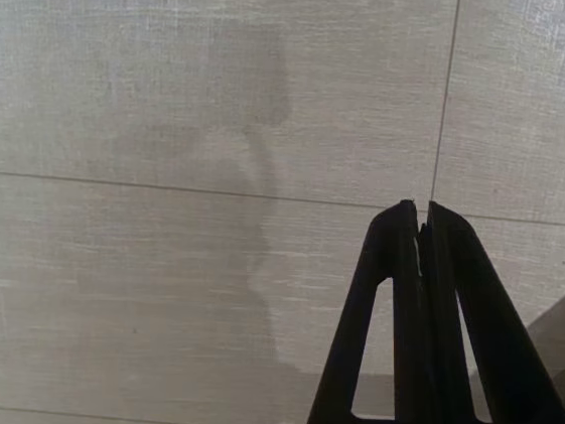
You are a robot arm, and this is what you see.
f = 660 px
Q: If I'm looking through this camera, how far away is the surface at column 177, row 186? Round it. Answer in a sentence.
A: Its depth is about 46 centimeters.
Q: So how far away from us is the surface at column 85, row 221 in this picture? Round it. Tell me briefly.
A: Maybe 48 centimeters.
Q: The surface at column 432, row 151 or the surface at column 296, row 395: which one is farther away from the camera? Answer in a sentence.
A: My answer is the surface at column 296, row 395.
Q: The surface at column 85, row 221 and the surface at column 313, row 341: distance? Round it. Answer in a sentence.
A: It's about 18 centimeters.
Q: Please determine how far apart the surface at column 296, row 395 and the surface at column 515, row 174 are. Round it. Tell me briefly.
A: Somewhere around 23 centimeters.
